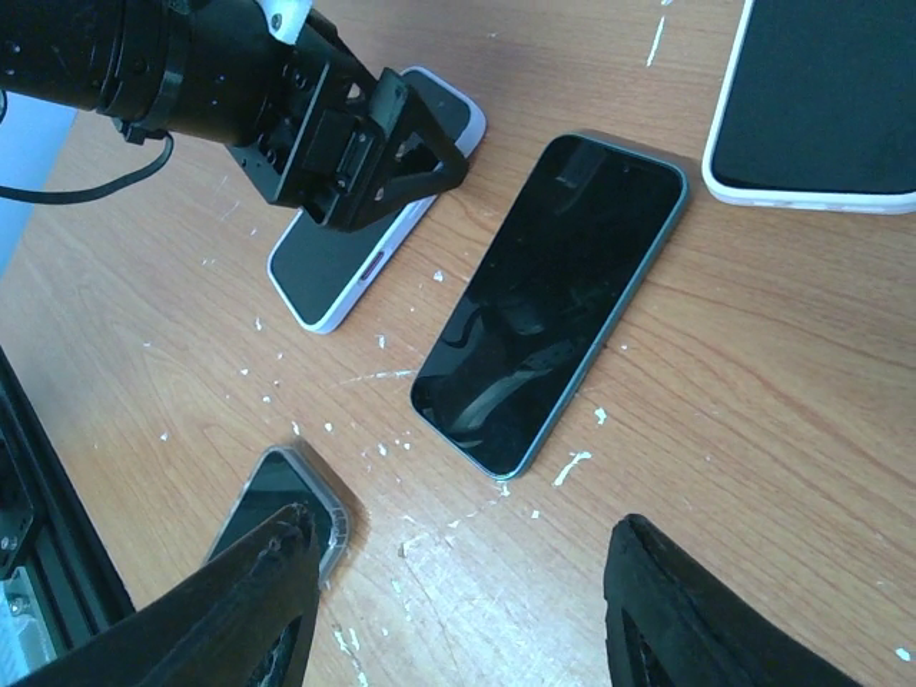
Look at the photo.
Prompt: Where does the phone case near (377, 258) sit laterally compared with the fingertips? Measure in centimeters. Positive means left.
Response: 4.7

Prompt: I'd like the distance from the camera to the phone case near (377, 258). Measure in centimeters.
Response: 29.9

